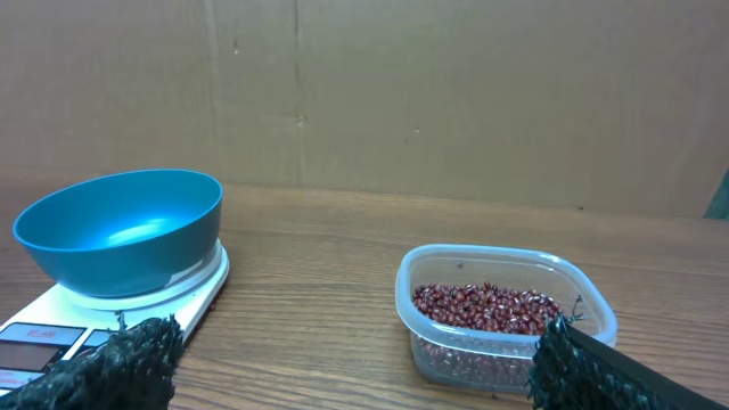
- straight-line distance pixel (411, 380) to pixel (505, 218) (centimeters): 34
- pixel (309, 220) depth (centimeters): 54
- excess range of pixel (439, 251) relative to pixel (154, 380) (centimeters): 26
